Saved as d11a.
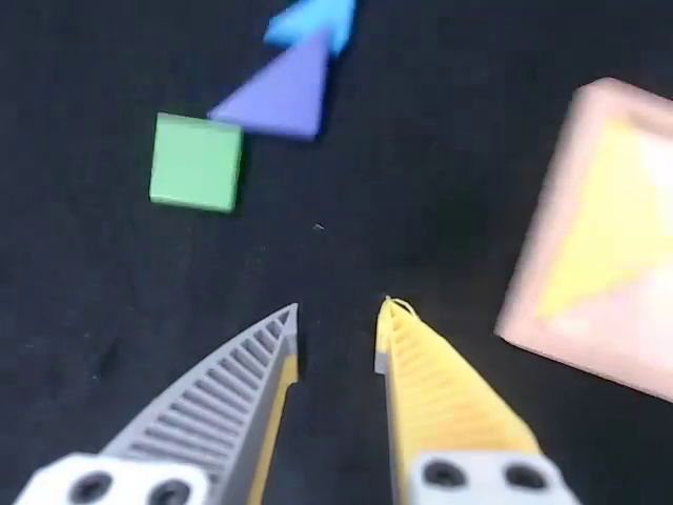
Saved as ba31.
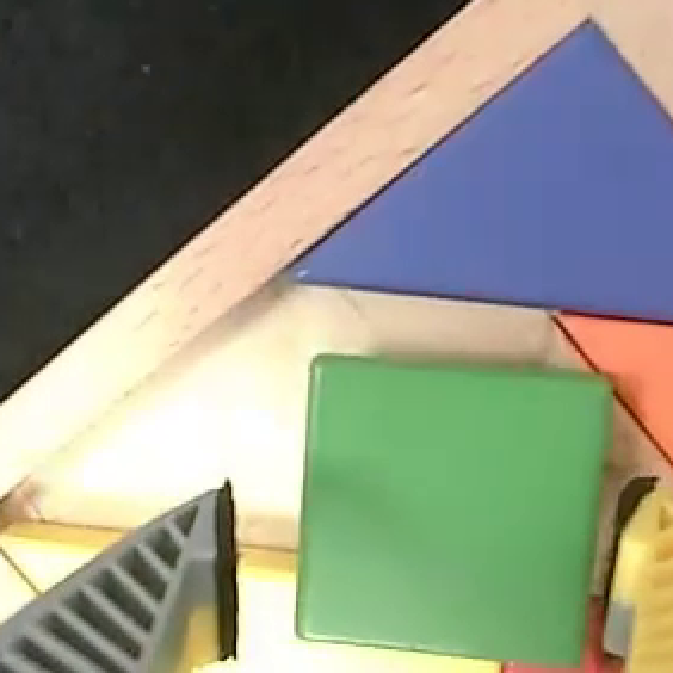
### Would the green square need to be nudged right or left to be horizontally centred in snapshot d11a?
right

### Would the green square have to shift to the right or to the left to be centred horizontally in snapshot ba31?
left

